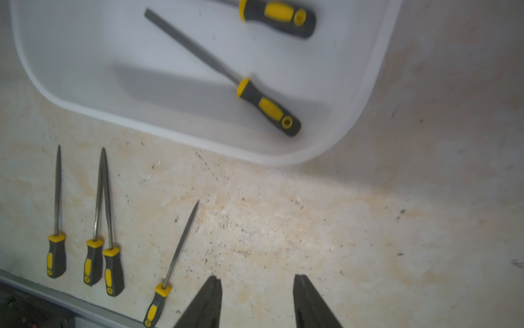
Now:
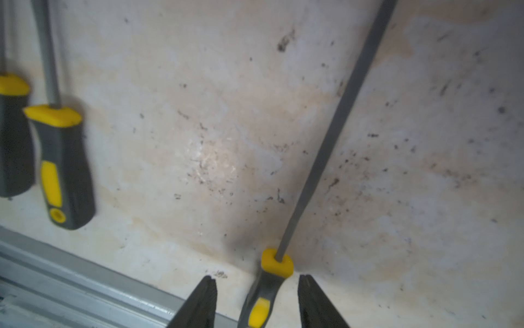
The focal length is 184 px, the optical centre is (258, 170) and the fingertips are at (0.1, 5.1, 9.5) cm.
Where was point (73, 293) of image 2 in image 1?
out of view
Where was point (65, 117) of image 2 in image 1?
[114, 252]
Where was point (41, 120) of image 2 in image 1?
[106, 255]
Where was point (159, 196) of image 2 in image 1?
[147, 275]
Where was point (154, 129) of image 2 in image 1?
[143, 250]
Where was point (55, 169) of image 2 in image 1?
[110, 271]
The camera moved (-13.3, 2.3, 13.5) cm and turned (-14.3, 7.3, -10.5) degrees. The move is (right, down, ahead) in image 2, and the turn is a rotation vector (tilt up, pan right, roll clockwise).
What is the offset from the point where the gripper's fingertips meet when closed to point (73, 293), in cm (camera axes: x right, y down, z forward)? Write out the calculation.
In image 1: out of view, so can't triangulate
Depth by eye ≈ 13.6 cm
Right of the camera ≈ -13.7 cm
Down from the camera ≈ 8.5 cm
Offset = (right, down, depth) − fingertips = (-13.7, 8.5, 13.6) − (0.1, 5.1, 9.5) = (-13.8, 3.4, 4.1) cm
Would the fingertips close on that exact spot? no
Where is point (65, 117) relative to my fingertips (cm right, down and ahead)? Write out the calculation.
In image 1: (114, 252)
Lens distortion: small, but non-square pixels can throw off triangulation
Depth by eye ≈ 7.9 cm
Right of the camera ≈ -8.4 cm
Down from the camera ≈ -2.1 cm
Offset = (right, down, depth) − fingertips = (-8.4, -2.1, 7.9) − (0.1, 5.1, 9.5) = (-8.5, -7.2, -1.6) cm
Would the fingertips close on that exact spot? no
